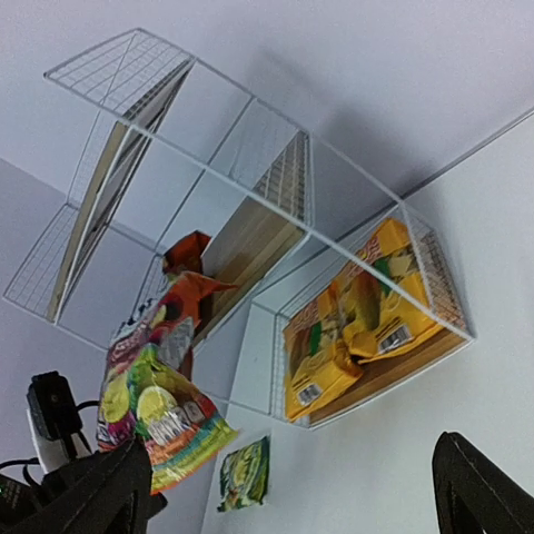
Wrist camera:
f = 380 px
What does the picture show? A tilted view of a white wire rack with wooden shelf boards, with yellow packets on one shelf, colourful packaging by a black gripper on the left, and a green packet lying on the white surface.
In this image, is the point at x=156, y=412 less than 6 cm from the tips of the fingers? no
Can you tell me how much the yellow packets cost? No, I can't tell their price from the photo.
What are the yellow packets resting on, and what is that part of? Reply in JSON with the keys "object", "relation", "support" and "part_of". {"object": "yellow packets", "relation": "on", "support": "wooden shelf board", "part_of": "white wire rack"}
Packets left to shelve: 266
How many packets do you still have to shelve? I still have 266 packets to shelve.
